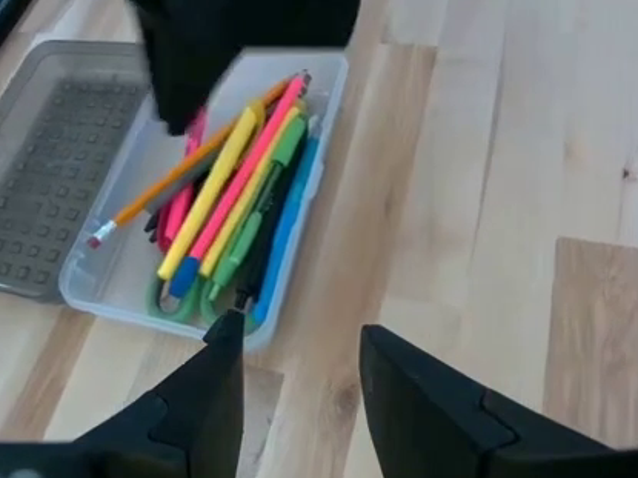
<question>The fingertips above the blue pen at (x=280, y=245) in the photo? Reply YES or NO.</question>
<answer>NO.</answer>
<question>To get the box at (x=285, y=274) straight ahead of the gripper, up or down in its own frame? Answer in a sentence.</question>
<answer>Go down.</answer>
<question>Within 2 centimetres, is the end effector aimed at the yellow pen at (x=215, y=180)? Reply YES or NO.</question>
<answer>NO</answer>
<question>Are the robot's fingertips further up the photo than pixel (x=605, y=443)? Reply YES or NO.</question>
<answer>YES.</answer>
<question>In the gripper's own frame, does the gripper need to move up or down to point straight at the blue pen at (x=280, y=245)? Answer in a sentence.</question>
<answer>The gripper should go down.</answer>
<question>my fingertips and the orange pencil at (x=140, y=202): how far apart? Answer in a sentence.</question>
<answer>The gap is 24.0 centimetres.</answer>
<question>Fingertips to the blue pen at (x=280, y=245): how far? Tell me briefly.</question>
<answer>My estimate: 18.6 centimetres.</answer>
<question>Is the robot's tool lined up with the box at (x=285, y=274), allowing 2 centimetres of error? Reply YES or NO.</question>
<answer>NO</answer>
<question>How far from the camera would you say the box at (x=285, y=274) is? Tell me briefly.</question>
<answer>Roughly 28.2 centimetres from the viewpoint.</answer>
